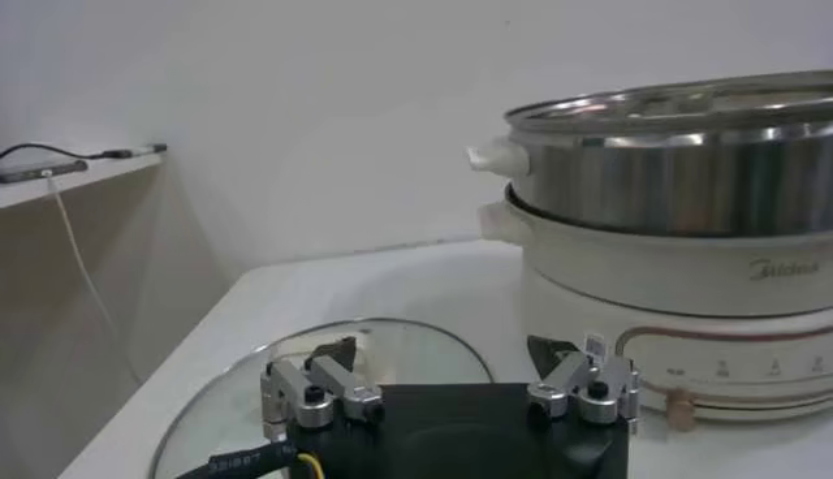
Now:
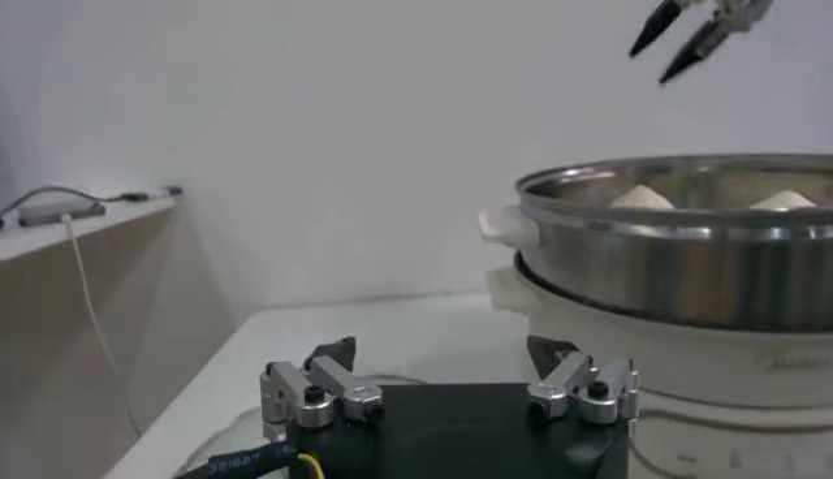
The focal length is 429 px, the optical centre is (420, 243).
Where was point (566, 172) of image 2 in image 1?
[558, 105]
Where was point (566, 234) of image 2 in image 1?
[557, 156]
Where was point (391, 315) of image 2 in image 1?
[385, 264]
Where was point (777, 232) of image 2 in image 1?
[771, 132]
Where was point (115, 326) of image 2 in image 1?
[110, 288]
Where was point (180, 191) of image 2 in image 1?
[165, 148]
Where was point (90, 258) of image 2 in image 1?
[78, 217]
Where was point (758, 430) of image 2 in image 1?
[747, 339]
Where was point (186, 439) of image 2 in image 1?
[187, 384]
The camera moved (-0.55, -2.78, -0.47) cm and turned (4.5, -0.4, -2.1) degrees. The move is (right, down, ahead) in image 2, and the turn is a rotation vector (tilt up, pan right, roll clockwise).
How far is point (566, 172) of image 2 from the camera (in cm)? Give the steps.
Match in image 1: (558, 105)
Lens distortion: small
Without the rotation = (558, 105) rotated by (-4.5, 0.4, 2.1) degrees = (563, 146)
Shift in y = 146 - 172 = -26 px
Pixels from centre = 146 - 243 = -97 px
Depth = (focal length * move down - pixels from centre * move ahead) / shift = (429 * (-2.78) - (-97) * (-0.47)) / (-26) = (-1192.62 - 45.59) / (-26) = -1238.21 / (-26) = 47.6 cm
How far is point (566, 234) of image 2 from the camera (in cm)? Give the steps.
Match in image 1: (557, 156)
Lens distortion: small
Without the rotation = (557, 156) rotated by (-4.5, 0.4, 2.1) degrees = (561, 195)
Shift in y = 195 - 234 = -39 px
Pixels from centre = 195 - 243 = -48 px
Depth = (focal length * move down - pixels from centre * move ahead) / shift = (429 * (-2.78) - (-48) * (-0.47)) / (-39) = (-1192.62 - 22.56) / (-39) = -1215.18 / (-39) = 31.2 cm
